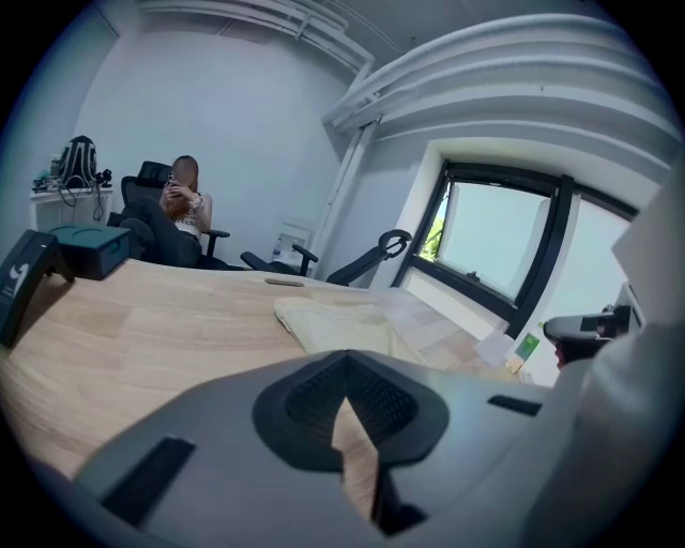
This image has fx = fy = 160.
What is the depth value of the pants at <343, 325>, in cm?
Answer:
Approximately 35.1 cm.
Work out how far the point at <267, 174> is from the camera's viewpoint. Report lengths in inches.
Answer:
Roughly 54.6 in.
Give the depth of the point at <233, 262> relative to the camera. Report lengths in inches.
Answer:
61.2 in.
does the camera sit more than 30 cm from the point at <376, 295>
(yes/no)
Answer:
Yes
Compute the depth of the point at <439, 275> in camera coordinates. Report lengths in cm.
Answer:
Estimated at 106.6 cm.
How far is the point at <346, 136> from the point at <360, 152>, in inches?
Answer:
About 21.8 in apart.
